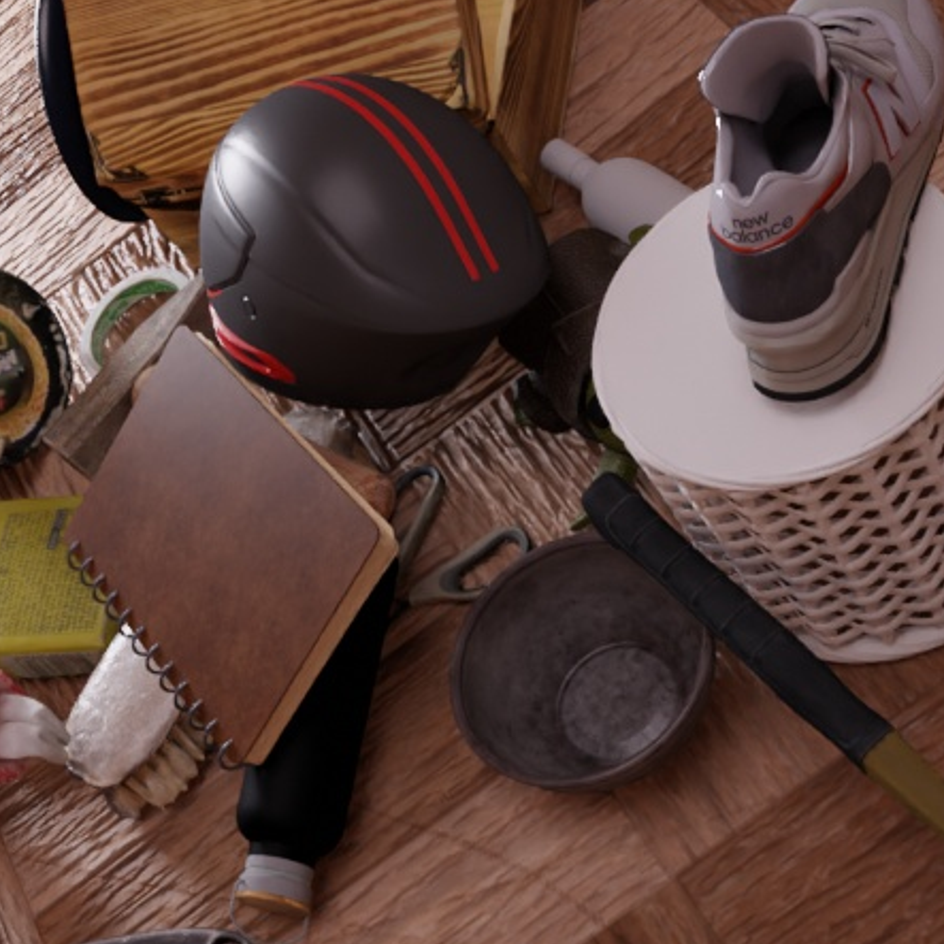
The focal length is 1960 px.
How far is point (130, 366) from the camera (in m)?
1.157
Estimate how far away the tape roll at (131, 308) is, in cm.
134.8
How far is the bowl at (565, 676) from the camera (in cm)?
103.1
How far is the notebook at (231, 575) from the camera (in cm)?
110.4
